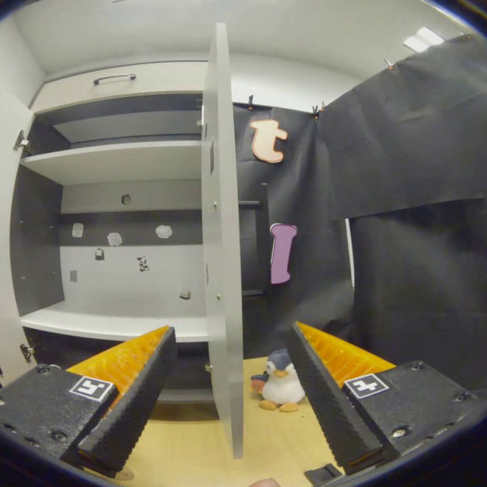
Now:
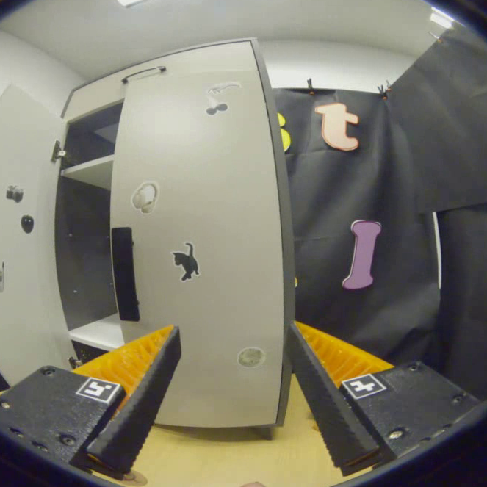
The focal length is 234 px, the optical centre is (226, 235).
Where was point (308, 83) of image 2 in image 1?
[249, 99]
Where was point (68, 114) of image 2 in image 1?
[36, 106]
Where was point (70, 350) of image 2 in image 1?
[21, 336]
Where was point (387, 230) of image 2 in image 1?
[302, 233]
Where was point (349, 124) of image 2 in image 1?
[277, 139]
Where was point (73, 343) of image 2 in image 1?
[24, 329]
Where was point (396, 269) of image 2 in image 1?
[311, 267]
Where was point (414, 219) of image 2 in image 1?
[328, 224]
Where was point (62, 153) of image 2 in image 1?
[25, 143]
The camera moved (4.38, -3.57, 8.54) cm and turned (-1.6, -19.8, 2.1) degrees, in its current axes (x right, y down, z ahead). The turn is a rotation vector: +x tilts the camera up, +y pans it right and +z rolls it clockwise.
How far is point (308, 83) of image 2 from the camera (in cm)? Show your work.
In image 1: (249, 99)
Lens distortion: too large to triangulate
Estimated depth ≈ 88.0 cm
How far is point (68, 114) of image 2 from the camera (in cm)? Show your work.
In image 1: (36, 106)
Lens distortion: too large to triangulate
Estimated depth ≈ 43.7 cm
